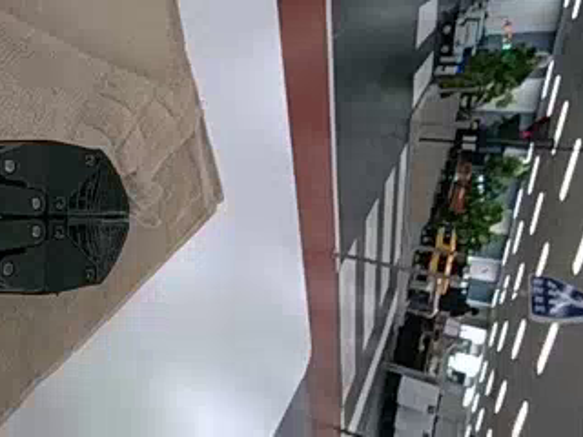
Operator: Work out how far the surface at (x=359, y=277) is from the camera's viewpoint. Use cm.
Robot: Around 484.0 cm
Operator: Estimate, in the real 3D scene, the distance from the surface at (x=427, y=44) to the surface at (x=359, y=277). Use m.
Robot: Around 4.422 m
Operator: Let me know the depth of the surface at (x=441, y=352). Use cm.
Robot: Around 998.5 cm
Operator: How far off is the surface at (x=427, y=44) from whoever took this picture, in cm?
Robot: Around 683.1 cm
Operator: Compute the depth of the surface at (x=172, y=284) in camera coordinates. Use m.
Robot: Around 0.391 m
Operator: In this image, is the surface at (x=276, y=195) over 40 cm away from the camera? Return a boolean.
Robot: True
